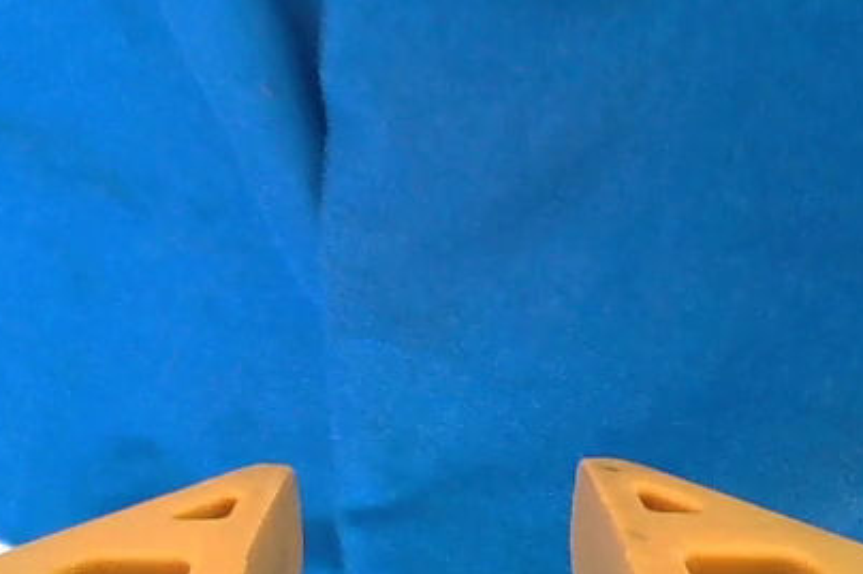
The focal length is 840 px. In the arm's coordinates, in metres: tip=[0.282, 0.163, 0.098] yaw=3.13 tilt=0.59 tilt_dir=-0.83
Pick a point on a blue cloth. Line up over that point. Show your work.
Blue cloth: at (417, 97)
Going straight down, the gripper lands at: (599, 360)
Gap right in the picture ≈ -0.036 m
Gap up in the picture ≈ 0.053 m
Picture right, in the arm's axes = (cos(yaw), sin(yaw)) = (cos(3.13), sin(3.13)) = (-1.000, 0.012)
Picture up, in the arm's axes = (-sin(yaw), cos(yaw)) = (-0.012, -1.000)
Move = gap right · picture right + gap up · picture up = -0.036 · (-1.000, 0.012) + 0.053 · (-0.012, -1.000) = (0.035, -0.053) m
New position = tip + move = (0.282, 0.163) + (0.035, -0.053) = (0.317, 0.110) m
Length of the move = √(0.035² + (-0.053)²) = 0.064 m
Lined up already (within 0.02 m)? 0.064 ≥ 0.02, so no
